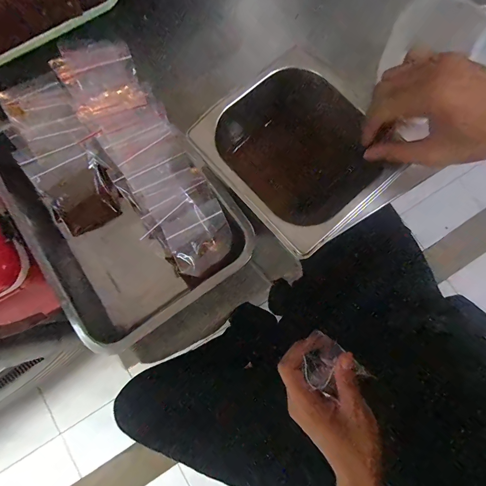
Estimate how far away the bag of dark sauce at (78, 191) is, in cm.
37.5
